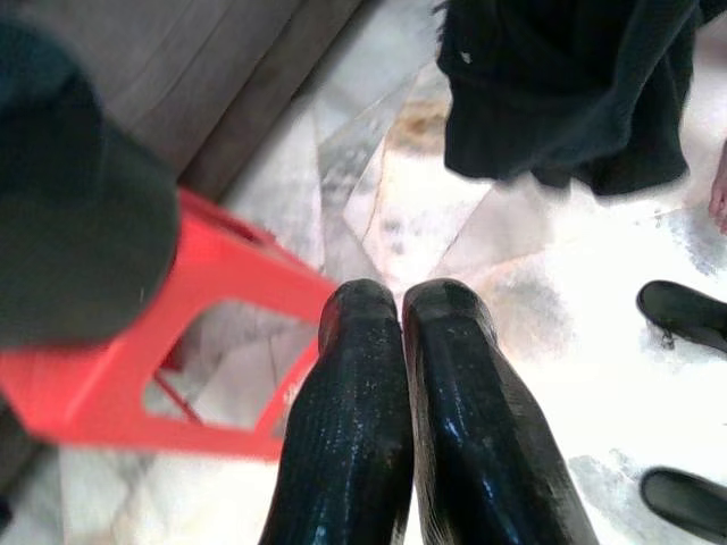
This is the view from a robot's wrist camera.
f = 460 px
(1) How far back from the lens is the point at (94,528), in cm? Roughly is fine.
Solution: Around 85cm
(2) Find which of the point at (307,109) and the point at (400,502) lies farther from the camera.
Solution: The point at (307,109)
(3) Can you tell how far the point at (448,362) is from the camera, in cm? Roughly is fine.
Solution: Around 6cm
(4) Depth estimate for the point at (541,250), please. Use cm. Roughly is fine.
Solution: Around 73cm
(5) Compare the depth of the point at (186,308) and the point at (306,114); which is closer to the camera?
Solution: The point at (186,308)
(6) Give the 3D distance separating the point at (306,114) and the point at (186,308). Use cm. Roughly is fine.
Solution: Around 61cm
